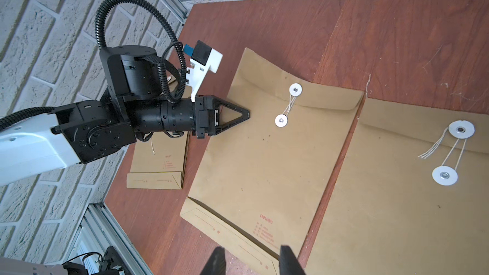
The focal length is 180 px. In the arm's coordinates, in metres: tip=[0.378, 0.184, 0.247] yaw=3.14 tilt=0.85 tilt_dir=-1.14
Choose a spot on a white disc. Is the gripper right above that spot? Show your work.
White disc: pixel (444, 174)
Spot straight below the gripper: (318, 227)
Offset right in the picture ≈ 0.163 m
Offset up in the picture ≈ 0.065 m
Picture right, in the arm's axes = (cos(yaw), sin(yaw)) = (cos(3.14), sin(3.14)) = (-1.000, 0.002)
Picture up, in the arm's axes = (-sin(yaw), cos(yaw)) = (-0.002, -1.000)
Move = offset right × picture right + offset up × picture up = 0.163 × (-1.000, 0.002) + 0.065 × (-0.002, -1.000) = (-0.163, -0.065) m
New position = tip + move = (0.378, 0.184) + (-0.163, -0.065) = (0.215, 0.119) m
Length of the move = √((-0.163)² + (-0.065)²) = 0.175 m
Lined up (within 0.02 m)? 0.175 ≥ 0.02, so no
